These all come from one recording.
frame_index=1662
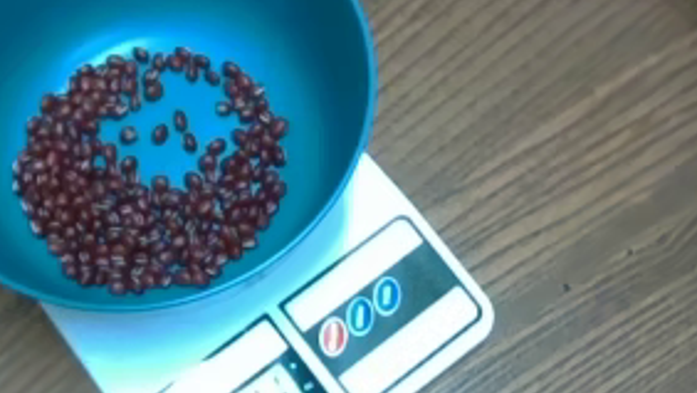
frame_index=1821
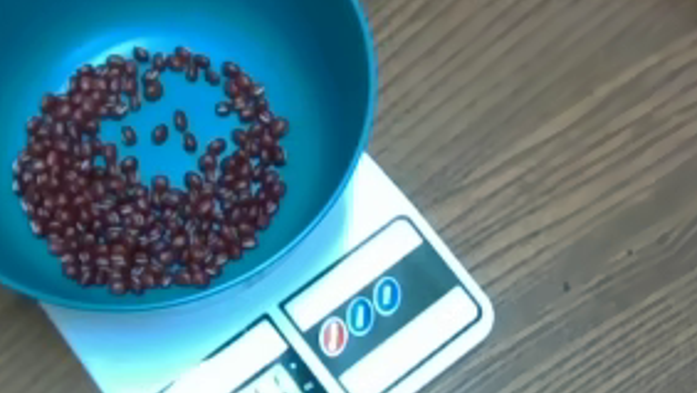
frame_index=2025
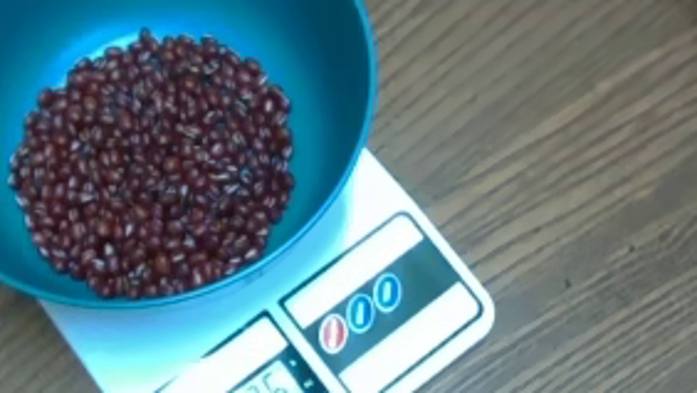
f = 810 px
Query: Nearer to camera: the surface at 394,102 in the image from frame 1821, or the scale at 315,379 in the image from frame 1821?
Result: The scale at 315,379 in the image from frame 1821.
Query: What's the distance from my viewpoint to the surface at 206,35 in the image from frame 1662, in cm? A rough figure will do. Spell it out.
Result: Thirty-six centimetres.
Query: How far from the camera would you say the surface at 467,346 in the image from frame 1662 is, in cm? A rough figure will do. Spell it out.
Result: Thirty-four centimetres.
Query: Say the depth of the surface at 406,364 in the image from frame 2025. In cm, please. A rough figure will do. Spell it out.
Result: Thirty-three centimetres.
